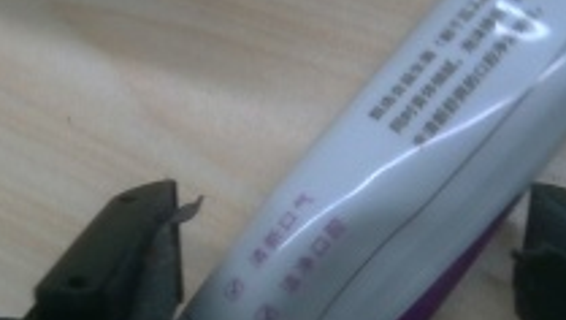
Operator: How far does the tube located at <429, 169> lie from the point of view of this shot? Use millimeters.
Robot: I'd say 92 mm.
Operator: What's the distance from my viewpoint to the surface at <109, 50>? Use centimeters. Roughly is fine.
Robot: Approximately 14 cm.
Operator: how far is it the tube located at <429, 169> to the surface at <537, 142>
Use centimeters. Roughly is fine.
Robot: ~2 cm
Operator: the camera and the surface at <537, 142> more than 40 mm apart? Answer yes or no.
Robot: Yes
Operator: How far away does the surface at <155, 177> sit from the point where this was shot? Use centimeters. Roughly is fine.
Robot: It's roughly 13 cm from the lens.
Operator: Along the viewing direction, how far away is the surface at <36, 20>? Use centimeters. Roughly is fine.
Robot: Roughly 14 cm from the viewpoint.
